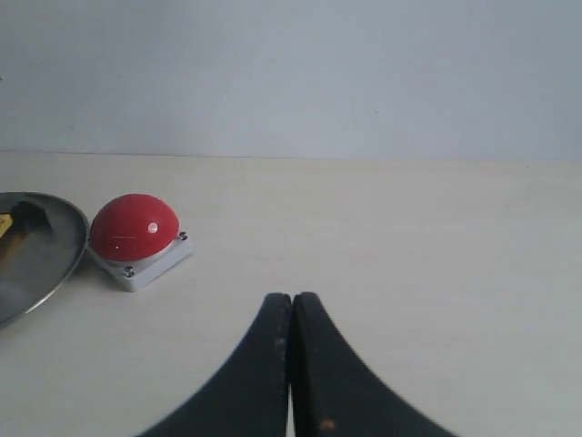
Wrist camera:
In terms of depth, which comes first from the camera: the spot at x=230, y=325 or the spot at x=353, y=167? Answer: The spot at x=230, y=325
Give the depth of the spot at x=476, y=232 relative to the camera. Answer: 21.7 inches
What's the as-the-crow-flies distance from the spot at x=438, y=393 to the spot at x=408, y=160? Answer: 15.6 inches
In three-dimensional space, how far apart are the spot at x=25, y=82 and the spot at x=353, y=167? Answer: 19.4 inches
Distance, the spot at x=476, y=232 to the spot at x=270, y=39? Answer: 14.1 inches
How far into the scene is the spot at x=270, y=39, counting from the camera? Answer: 23.3 inches
